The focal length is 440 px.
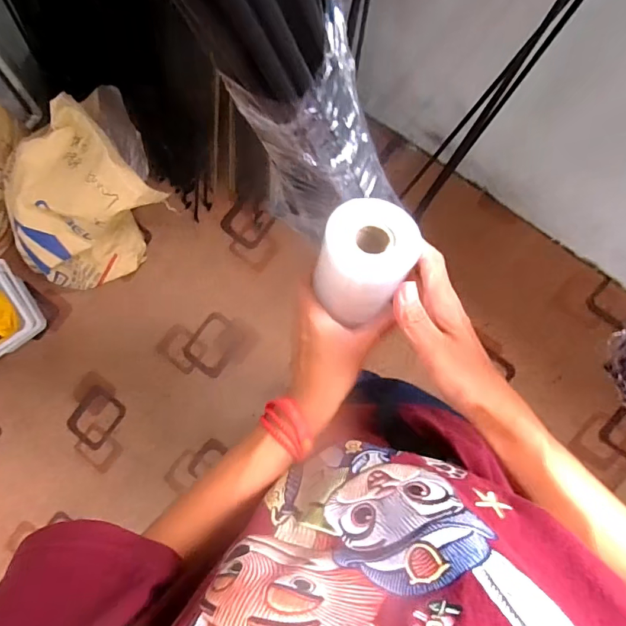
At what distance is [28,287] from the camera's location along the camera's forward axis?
1364 mm

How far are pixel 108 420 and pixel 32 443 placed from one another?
0.288 meters

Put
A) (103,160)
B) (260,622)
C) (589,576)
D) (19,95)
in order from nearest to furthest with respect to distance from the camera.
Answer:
(260,622)
(589,576)
(103,160)
(19,95)

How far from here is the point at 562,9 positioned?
687 mm

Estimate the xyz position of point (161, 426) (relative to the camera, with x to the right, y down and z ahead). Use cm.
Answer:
(-47.9, 36.2, 131.6)

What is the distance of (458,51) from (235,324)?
34.83 inches

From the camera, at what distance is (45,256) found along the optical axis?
1.156 metres

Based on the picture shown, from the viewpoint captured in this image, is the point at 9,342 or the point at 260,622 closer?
the point at 260,622

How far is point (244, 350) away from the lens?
1.375m

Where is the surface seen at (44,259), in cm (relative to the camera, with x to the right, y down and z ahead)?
(-75.0, -14.7, 115.4)

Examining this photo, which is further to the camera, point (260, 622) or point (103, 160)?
point (103, 160)

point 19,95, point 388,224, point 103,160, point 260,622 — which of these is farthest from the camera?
point 19,95

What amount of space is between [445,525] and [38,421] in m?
1.480

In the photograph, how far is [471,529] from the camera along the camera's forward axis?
0.787 feet

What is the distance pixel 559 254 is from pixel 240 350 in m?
0.976

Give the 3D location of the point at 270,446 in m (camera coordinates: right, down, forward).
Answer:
(-0.037, 0.113, 0.359)

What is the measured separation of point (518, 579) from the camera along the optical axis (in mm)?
212

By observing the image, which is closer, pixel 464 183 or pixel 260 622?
pixel 260 622

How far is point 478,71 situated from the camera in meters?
0.986

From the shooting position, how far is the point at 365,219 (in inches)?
12.72

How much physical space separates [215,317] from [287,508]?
3.631 feet

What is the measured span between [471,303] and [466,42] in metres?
0.708

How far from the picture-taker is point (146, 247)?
137.2 centimetres
